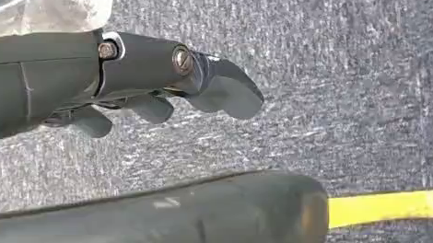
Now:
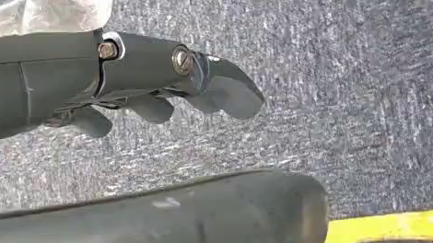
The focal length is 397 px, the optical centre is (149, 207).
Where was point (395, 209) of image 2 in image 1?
[425, 186]
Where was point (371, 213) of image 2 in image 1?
[399, 189]
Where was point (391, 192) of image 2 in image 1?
[421, 168]
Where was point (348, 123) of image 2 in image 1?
[380, 94]
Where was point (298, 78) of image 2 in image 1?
[328, 45]
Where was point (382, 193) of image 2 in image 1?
[412, 169]
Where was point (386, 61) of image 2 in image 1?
[426, 26]
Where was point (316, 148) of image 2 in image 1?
[344, 120]
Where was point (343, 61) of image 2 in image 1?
[378, 26]
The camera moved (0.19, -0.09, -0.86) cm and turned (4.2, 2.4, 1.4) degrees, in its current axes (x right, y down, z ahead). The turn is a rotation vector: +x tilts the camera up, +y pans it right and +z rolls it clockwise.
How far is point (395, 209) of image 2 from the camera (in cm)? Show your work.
Same point in image 1: (425, 186)
Lens distortion: small
Without the rotation = (425, 186) rotated by (-4.2, -2.4, -1.4) degrees = (400, 209)
Disparity in x = 400 - 395 = 5 px, too small to triangulate
Estimated depth ≈ 52.6 cm
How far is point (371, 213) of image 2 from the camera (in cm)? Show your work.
Same point in image 1: (399, 189)
Lens distortion: small
Without the rotation = (399, 189) rotated by (-4.2, -2.4, -1.4) degrees = (376, 212)
Disparity in x = 376 - 371 = 5 px, too small to triangulate
Estimated depth ≈ 54.0 cm
